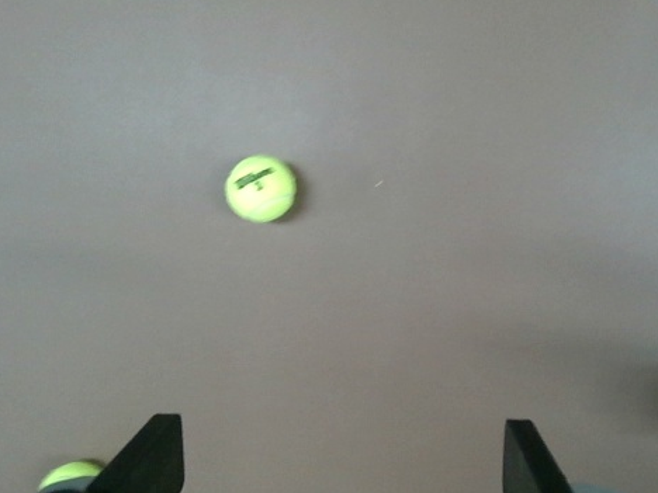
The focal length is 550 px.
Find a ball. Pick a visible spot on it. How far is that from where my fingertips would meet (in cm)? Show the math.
Where the fingertips would meet: pixel (344, 449), depth ≈ 16.4 cm
Ball: pixel (259, 187), depth ≈ 53.6 cm
Forward = object depth - fingertip depth = 53.6 - 16.4 = 37.2 cm
Right of the fingertips ≈ -10.7 cm
Down from the fingertips ≈ -11.7 cm
Total distance = √(forward² + right² + down²) = √(37.2² + (-10.7)² + (-11.7)²) = 40.4 cm
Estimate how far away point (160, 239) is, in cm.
61.2
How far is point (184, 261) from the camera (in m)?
0.613
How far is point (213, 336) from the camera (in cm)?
62.1
